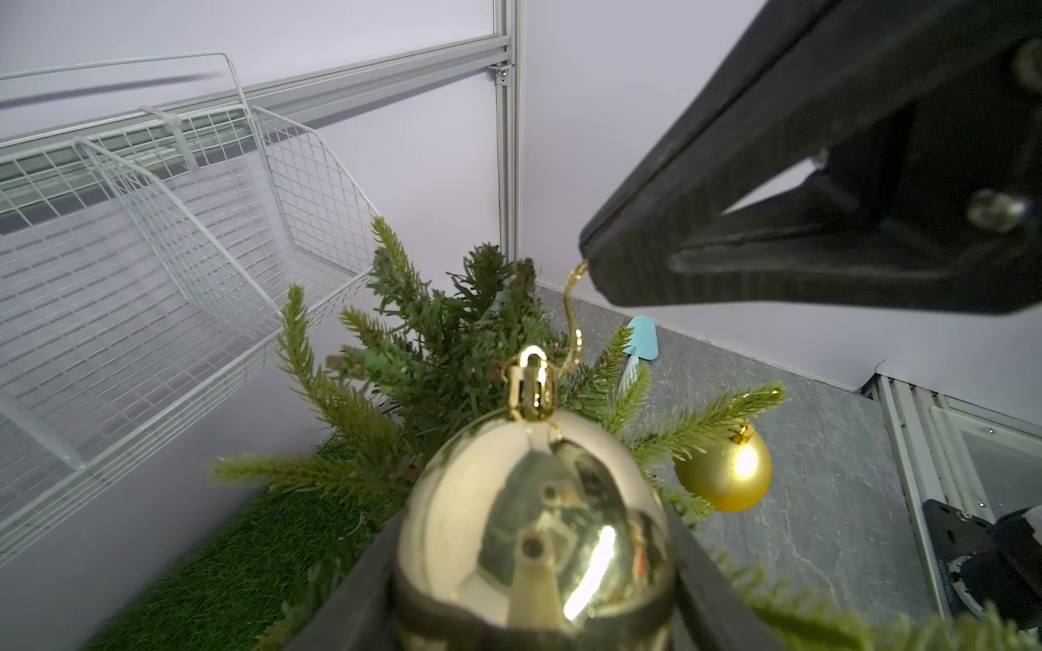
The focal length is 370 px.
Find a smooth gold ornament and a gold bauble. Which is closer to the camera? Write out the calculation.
Smooth gold ornament: pixel (533, 561), depth ≈ 6.1 cm
Gold bauble: pixel (725, 476), depth ≈ 21.8 cm
Compare the depths: 6.1 < 21.8
Closer: smooth gold ornament
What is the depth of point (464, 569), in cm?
6.1
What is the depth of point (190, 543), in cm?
40.2
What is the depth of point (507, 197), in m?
0.762
